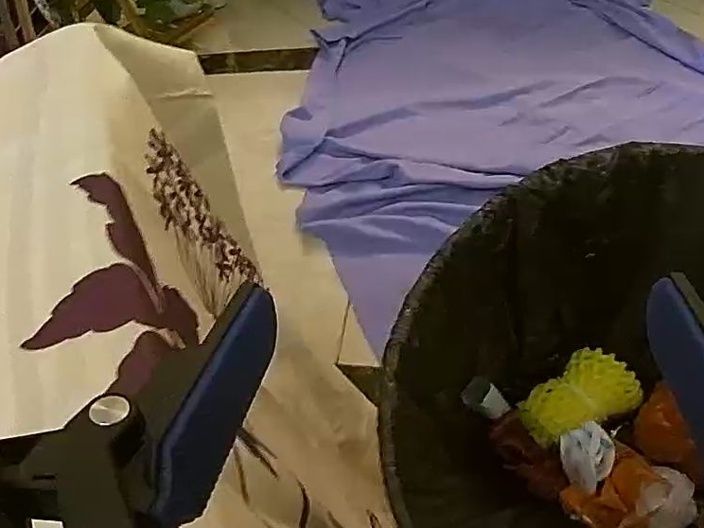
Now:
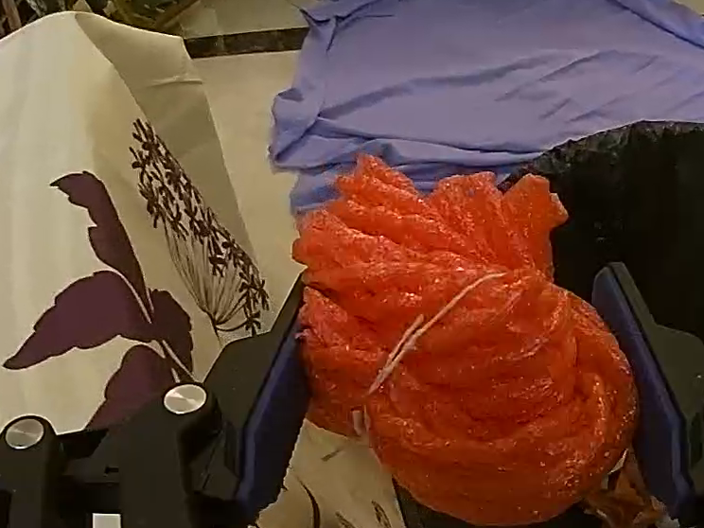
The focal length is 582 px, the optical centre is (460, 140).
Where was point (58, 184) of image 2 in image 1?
[78, 183]
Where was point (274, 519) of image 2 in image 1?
[271, 507]
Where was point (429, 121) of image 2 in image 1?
[434, 143]
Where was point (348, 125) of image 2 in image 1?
[355, 145]
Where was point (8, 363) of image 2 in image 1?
[26, 344]
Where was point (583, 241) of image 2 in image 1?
[568, 257]
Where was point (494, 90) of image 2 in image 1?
[500, 114]
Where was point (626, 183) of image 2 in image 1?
[616, 201]
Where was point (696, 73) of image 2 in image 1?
[700, 100]
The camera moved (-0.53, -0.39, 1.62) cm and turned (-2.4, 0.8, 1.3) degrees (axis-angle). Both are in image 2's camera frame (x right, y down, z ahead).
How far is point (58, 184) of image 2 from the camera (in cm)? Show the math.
In image 1: (78, 183)
Lens distortion: too large to triangulate
Depth by eye ≈ 19.0 cm
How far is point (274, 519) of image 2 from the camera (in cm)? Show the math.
In image 1: (271, 507)
Lens distortion: too large to triangulate
Depth by eye ≈ 15.1 cm
